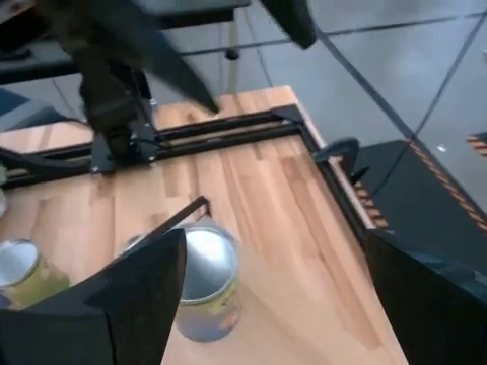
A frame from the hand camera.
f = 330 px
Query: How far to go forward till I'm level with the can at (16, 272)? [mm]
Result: Looks like 246 mm.
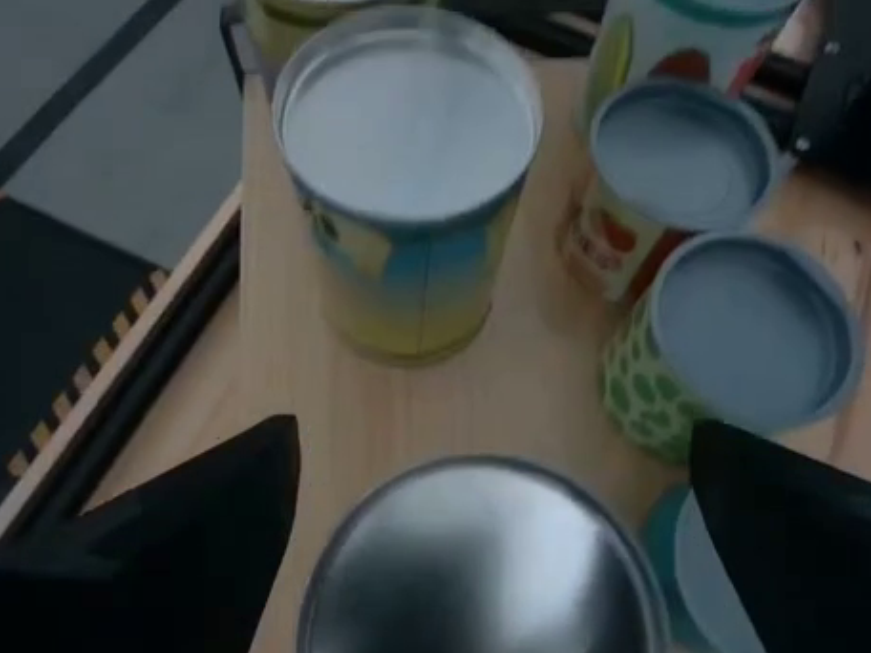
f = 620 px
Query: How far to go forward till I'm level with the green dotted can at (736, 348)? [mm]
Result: Looks like 77 mm.
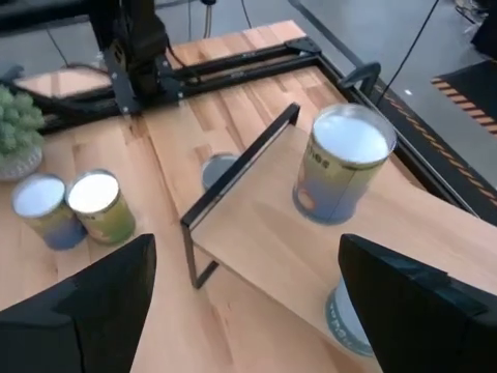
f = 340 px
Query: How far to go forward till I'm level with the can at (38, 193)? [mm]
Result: Looks like 299 mm.
